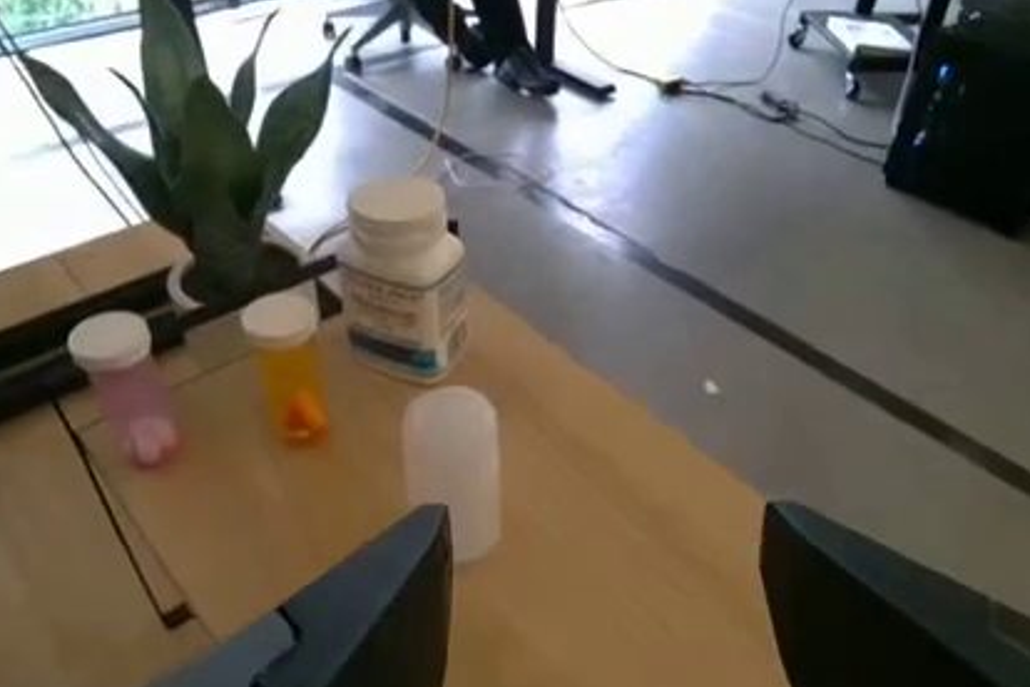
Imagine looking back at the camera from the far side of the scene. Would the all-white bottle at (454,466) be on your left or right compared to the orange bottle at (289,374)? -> left
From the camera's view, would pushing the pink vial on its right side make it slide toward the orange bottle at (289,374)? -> no
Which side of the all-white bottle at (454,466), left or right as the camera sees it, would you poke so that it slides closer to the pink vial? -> right
